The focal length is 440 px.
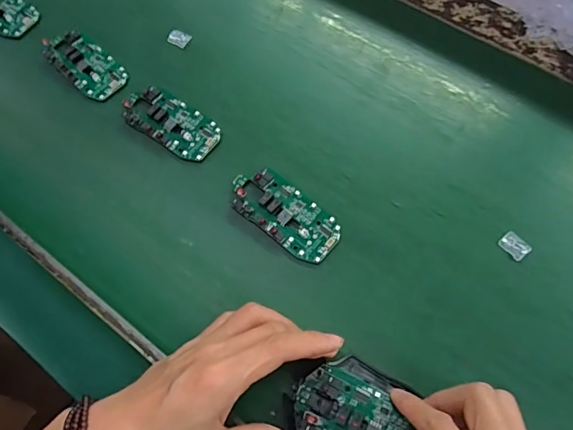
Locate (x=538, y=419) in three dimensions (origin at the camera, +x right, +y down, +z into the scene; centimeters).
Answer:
(16.8, 13.7, 29.7)

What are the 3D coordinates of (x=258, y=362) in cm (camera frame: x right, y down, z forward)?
(-1.7, 8.5, 25.8)

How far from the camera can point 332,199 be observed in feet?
1.19

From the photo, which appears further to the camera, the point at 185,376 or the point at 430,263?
the point at 430,263

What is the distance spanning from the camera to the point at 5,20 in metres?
0.45

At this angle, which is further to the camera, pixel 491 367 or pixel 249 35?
pixel 249 35

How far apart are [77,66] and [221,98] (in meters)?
0.14

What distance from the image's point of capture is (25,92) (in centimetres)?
42.7

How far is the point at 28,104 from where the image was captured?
42.2 centimetres

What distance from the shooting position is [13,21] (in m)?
0.45

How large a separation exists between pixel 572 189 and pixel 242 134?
0.28m

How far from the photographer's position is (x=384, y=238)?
1.149 ft

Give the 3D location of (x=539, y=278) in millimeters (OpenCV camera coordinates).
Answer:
(190, 47, 334)

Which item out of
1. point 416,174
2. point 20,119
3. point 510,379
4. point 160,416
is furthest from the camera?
point 20,119

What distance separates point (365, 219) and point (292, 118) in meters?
0.12

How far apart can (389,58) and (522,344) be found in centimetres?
27.0

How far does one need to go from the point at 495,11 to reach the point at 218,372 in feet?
1.36

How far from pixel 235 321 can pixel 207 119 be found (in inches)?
7.59

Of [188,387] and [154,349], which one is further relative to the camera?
[154,349]

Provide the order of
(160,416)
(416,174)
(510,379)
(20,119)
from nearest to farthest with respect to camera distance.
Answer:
(160,416)
(510,379)
(416,174)
(20,119)

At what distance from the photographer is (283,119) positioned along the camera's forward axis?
0.40 m

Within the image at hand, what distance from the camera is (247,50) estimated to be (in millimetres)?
428

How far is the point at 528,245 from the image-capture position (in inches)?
13.42
